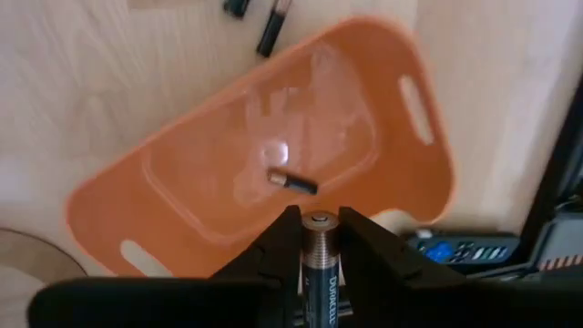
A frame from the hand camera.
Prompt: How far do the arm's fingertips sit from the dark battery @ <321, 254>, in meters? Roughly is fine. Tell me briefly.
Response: The dark battery @ <321, 254> sits 0.02 m from the gripper's fingertips.

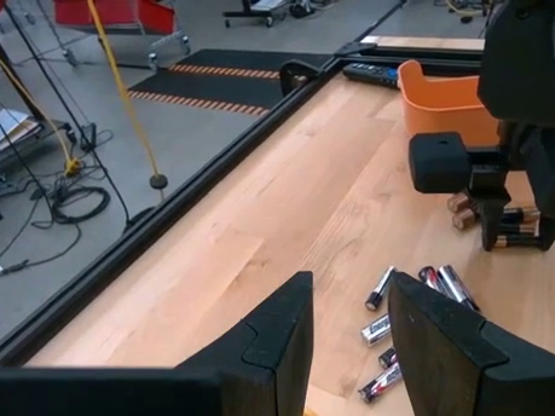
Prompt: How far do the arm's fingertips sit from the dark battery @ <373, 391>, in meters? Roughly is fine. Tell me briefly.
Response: The dark battery @ <373, 391> sits 0.17 m from the gripper's fingertips.

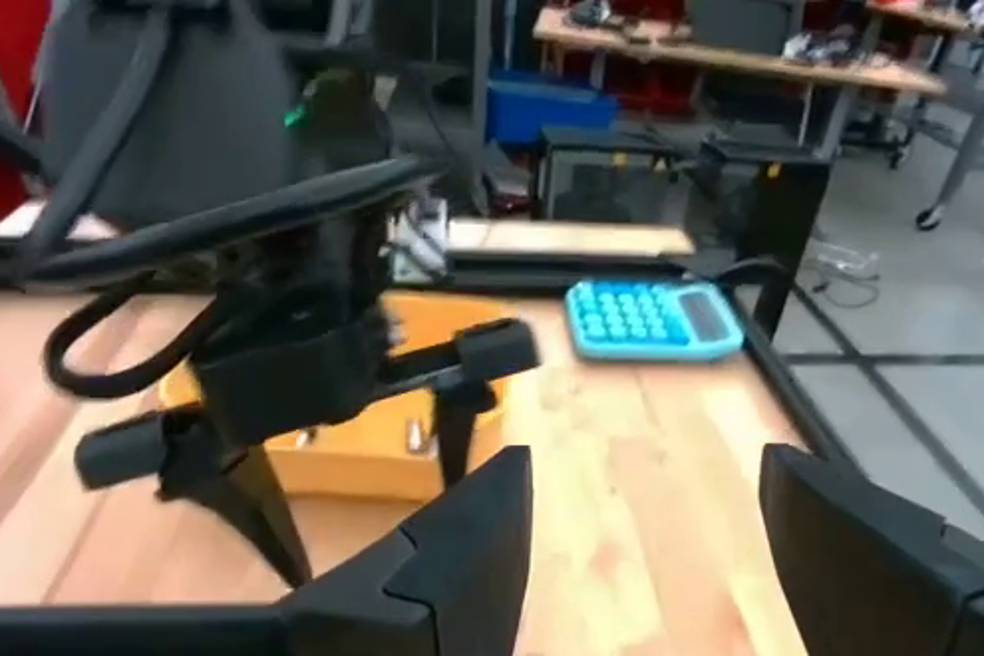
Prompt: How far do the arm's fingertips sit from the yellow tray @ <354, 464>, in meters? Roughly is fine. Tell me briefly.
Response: The yellow tray @ <354, 464> sits 0.32 m from the gripper's fingertips.

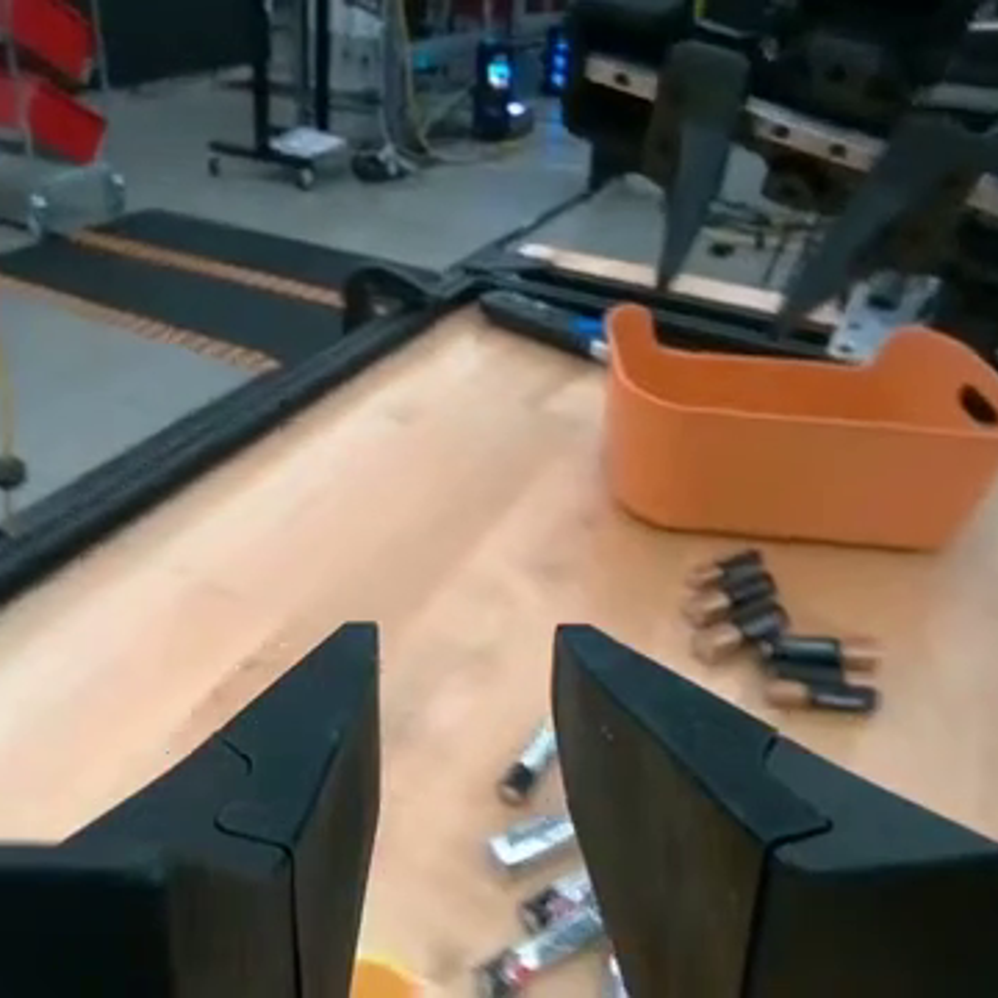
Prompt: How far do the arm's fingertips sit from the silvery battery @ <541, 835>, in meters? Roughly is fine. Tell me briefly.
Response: The silvery battery @ <541, 835> sits 0.22 m from the gripper's fingertips.

